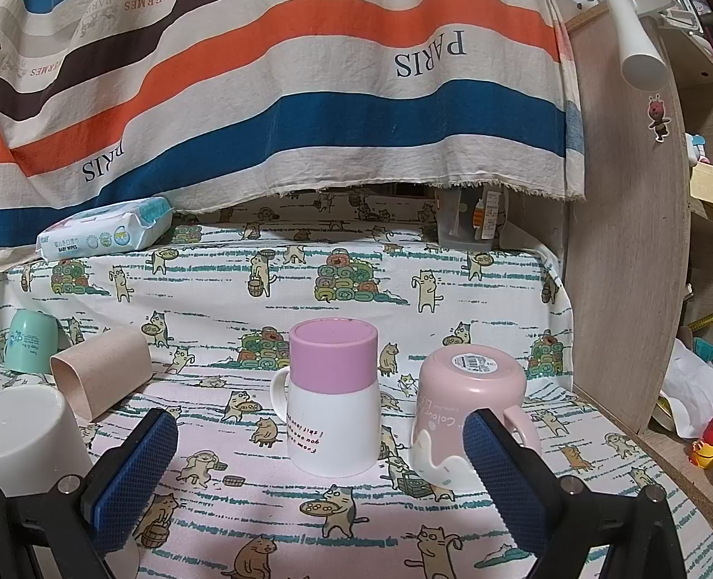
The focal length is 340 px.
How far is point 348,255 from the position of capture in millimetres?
397

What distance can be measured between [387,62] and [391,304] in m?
0.31

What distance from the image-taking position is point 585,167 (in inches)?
13.67

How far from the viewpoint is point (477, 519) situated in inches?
7.35

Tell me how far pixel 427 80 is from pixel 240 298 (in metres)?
0.35

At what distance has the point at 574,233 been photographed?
0.39 metres

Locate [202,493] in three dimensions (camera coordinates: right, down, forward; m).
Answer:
(-0.107, 0.146, 0.195)

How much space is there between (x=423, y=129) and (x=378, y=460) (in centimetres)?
36.7

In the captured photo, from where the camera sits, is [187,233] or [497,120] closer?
[497,120]

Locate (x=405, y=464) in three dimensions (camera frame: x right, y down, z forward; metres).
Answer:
(0.042, 0.141, 0.252)

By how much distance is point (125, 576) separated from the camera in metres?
0.10

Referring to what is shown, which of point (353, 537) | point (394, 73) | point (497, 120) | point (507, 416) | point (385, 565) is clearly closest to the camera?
point (385, 565)

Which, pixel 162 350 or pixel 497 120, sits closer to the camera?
pixel 497 120

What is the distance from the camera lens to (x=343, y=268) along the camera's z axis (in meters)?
0.40

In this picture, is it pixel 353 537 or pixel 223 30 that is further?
pixel 223 30

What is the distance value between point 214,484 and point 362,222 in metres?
0.41

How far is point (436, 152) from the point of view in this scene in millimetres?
378

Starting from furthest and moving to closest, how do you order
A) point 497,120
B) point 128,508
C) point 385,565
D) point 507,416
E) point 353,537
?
point 497,120
point 507,416
point 353,537
point 385,565
point 128,508

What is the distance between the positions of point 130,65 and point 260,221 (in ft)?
1.18

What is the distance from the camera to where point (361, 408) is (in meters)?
0.23

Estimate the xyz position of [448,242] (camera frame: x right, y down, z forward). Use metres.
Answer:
(0.116, -0.060, 0.422)

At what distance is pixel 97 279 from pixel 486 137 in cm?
50.9

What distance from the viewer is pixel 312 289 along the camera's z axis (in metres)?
0.40
